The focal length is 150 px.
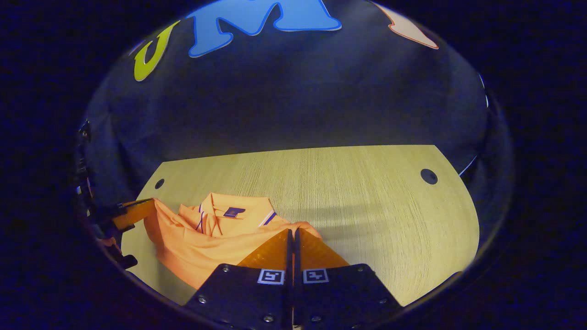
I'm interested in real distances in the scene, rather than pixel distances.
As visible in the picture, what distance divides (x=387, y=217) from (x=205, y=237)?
1.068 feet

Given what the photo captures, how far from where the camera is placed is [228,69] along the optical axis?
0.773ft

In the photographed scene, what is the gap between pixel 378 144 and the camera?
14.67 inches

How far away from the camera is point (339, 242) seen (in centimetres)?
19.8

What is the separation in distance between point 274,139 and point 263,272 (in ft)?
1.196

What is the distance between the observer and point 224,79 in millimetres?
256

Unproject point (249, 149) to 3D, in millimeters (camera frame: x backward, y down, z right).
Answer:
(-420, -66, -133)

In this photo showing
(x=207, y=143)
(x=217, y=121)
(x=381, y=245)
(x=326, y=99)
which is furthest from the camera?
(x=207, y=143)

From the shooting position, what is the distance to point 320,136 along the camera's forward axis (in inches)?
14.77

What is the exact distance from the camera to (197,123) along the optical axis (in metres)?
0.346

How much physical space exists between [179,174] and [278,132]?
0.380 meters

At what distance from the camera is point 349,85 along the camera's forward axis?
0.260m

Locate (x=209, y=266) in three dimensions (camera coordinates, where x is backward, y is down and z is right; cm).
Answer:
(-15.4, 17.8, -13.6)

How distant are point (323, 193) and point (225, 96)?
342mm

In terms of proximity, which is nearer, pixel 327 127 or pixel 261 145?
pixel 327 127

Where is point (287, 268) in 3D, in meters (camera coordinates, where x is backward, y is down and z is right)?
(-0.074, 0.073, -0.004)

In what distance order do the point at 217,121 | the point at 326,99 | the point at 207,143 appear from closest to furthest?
the point at 326,99 < the point at 217,121 < the point at 207,143

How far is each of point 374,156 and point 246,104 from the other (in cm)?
35.5

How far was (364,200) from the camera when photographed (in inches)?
9.84

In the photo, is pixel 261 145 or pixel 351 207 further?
pixel 261 145

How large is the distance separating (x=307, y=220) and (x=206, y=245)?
18.9cm

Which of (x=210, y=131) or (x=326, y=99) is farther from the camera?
(x=210, y=131)

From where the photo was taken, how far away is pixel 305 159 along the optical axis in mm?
374
